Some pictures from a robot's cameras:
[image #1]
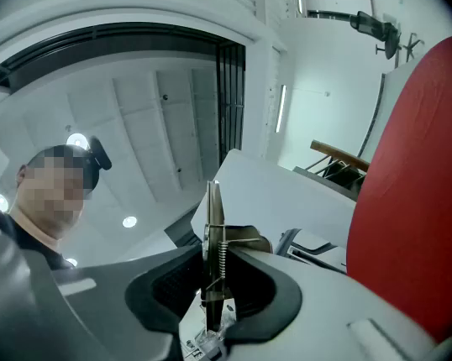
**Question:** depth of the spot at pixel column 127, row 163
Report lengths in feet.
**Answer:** ~12.9ft.

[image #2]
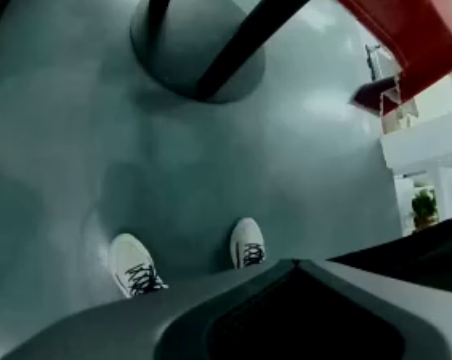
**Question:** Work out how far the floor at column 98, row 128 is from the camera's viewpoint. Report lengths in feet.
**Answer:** ~2.2ft.

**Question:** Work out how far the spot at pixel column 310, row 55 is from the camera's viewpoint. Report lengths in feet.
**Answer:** ~3.6ft.

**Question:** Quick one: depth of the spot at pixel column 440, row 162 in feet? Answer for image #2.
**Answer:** ~3.5ft.

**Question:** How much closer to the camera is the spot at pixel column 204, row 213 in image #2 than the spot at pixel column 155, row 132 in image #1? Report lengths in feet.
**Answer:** 11.3ft.

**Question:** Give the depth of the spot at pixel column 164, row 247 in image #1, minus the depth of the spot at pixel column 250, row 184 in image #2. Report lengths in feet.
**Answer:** 13.1ft.

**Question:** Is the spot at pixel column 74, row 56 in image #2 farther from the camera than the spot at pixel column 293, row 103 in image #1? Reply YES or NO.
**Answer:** NO.

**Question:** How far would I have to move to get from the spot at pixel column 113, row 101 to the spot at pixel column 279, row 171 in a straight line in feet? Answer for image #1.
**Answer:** ~15.7ft.

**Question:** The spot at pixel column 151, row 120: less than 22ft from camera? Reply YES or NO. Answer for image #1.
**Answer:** YES.

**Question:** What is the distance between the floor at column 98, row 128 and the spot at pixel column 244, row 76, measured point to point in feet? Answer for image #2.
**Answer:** ~1.8ft.

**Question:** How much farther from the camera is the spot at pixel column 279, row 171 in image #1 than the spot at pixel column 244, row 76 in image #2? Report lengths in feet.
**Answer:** 1.2ft.

